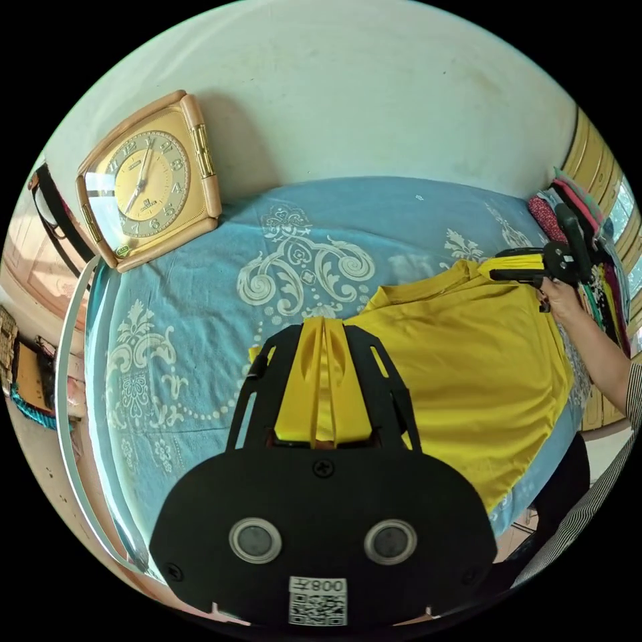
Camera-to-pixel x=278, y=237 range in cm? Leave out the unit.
42.3
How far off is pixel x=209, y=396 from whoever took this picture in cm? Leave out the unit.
28.4
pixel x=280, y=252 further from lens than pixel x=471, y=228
nope
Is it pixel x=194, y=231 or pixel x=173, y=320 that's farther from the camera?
pixel x=194, y=231
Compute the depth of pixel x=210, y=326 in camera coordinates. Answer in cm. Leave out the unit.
33.6
